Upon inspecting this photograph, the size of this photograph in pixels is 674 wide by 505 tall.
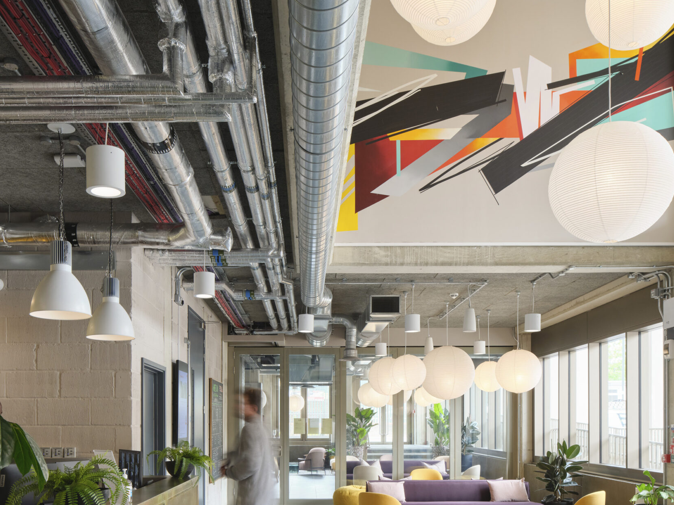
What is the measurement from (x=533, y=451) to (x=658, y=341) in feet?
16.5

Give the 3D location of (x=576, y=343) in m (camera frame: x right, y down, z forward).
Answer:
(3.71, 1.42, 12.44)

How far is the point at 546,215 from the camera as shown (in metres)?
8.15

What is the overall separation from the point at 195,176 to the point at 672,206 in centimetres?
479

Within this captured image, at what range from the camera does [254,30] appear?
13.0ft

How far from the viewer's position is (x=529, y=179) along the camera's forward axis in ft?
26.7

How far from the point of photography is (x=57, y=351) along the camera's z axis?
748cm

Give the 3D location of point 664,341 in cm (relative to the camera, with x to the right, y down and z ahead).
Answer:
(351, 95, 855)

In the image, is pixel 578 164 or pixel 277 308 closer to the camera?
pixel 578 164

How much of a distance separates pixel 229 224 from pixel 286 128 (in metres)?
2.23

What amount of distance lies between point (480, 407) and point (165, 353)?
865 centimetres

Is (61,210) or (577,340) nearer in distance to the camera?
(61,210)

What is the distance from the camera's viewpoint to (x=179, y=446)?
6.62m

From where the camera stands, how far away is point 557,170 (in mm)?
4313

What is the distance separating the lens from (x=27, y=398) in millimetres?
7435

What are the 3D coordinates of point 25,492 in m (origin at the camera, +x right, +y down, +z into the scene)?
(-1.40, 1.08, 3.71)

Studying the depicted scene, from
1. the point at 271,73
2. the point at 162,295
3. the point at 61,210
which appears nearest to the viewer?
the point at 271,73

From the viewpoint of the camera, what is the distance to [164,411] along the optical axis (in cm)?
914

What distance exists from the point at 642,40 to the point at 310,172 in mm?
1962

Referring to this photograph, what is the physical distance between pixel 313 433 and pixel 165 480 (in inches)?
380

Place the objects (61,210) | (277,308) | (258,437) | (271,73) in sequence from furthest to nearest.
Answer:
1. (277,308)
2. (258,437)
3. (61,210)
4. (271,73)

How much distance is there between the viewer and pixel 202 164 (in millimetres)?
6615
